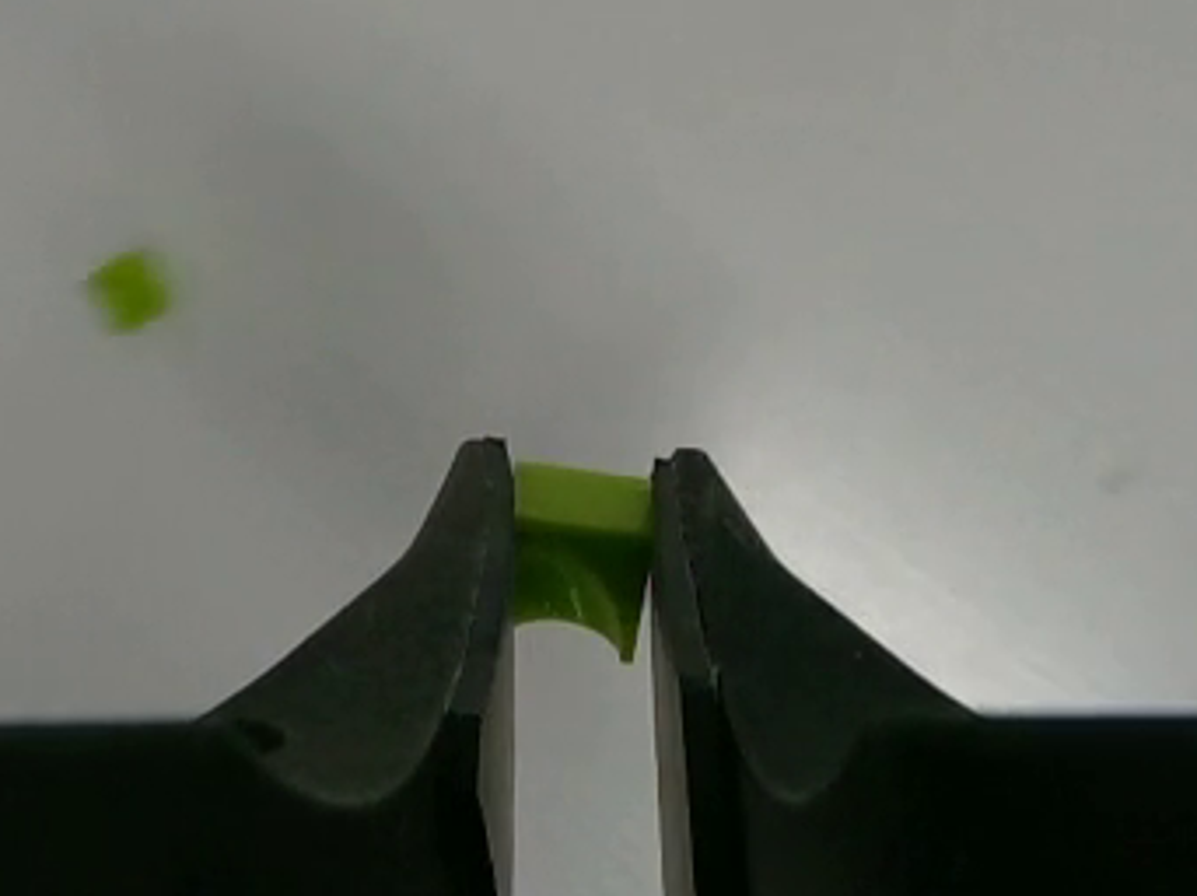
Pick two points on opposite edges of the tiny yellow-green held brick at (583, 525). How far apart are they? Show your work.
Real size ≈ 1.7 cm
Edge pixels: (581, 627), (585, 469)
Size in pixels = sqrt((585 - 581)^2 + (627 - 469)^2) = 158 px
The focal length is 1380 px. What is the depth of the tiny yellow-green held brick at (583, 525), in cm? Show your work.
Depth = focal length * real size / size in pixels = 1380 * 1.7 / 158 = 14.8 cm
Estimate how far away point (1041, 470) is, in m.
0.349
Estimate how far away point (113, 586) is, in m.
0.347
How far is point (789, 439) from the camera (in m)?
0.350
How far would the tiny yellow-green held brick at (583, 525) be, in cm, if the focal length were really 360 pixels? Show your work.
Depth = focal length * real size / size in pixels = 360 * 1.7 / 158 = 3.9 cm
